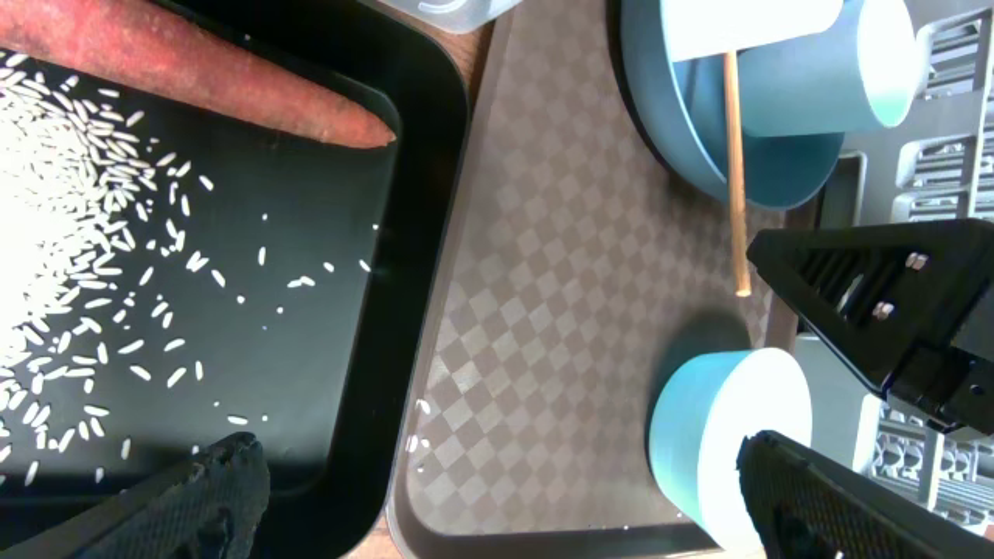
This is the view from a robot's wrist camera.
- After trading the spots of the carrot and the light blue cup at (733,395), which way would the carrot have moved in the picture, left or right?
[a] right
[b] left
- a
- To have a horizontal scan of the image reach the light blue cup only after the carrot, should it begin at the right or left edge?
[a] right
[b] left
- b
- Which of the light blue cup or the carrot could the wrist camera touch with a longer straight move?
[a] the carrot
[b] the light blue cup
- b
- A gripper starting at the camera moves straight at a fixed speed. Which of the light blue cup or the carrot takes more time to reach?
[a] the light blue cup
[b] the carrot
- a
